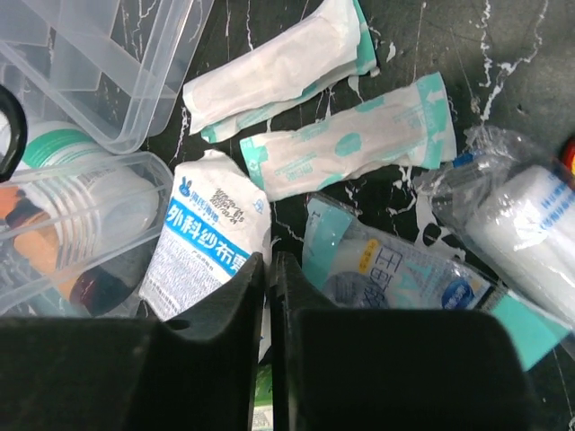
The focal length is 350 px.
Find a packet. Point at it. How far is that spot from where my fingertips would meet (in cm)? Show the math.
Where the fingertips would meet: pixel (268, 258), depth ≈ 14.9 cm
Packet: pixel (366, 136), depth ≈ 13.4 cm
Forward = object depth − fingertip depth = 13.4 − 14.9 = -1.5 cm
Right of the fingertips ≈ 3.8 cm
Down from the fingertips ≈ -4.8 cm
Straight-line distance = √(forward² + right² + down²) = √((-1.5)² + 3.8² + (-4.8)²) = 6.3 cm
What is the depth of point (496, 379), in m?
0.030
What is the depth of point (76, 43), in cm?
16.6
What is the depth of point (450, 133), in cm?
12.2
